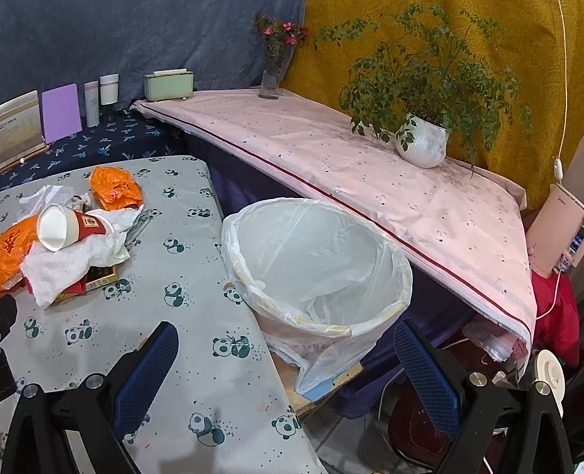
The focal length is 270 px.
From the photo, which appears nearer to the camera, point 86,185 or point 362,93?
point 86,185

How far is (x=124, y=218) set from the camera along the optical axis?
1.041 ft

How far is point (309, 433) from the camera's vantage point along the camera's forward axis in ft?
2.504

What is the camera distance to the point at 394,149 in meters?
0.777

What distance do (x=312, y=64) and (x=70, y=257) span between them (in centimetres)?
122.3

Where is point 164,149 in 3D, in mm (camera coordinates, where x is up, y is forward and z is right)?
(304, 815, -436)

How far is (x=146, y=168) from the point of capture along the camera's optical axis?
0.482 meters

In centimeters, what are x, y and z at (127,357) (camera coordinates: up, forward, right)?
(-4.1, 7.3, -5.7)

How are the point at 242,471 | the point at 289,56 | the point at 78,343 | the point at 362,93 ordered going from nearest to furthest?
the point at 242,471 < the point at 78,343 < the point at 362,93 < the point at 289,56

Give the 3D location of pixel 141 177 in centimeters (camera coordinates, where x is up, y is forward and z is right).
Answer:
(11.6, 44.9, -28.7)

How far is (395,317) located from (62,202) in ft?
1.529

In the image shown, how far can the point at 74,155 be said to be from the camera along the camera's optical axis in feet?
1.894

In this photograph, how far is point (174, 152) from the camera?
0.855 m

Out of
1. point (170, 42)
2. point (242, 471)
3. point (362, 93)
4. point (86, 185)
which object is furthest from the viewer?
point (170, 42)

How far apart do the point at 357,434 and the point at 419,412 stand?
0.488 meters

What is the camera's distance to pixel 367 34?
0.794 metres

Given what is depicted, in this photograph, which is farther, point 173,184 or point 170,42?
point 170,42

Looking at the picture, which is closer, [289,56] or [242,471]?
[242,471]

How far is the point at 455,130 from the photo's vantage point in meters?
0.509

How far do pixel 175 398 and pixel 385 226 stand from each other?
36.2cm

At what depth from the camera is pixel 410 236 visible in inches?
14.98

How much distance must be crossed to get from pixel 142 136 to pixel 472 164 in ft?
3.161

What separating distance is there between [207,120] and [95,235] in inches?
19.49
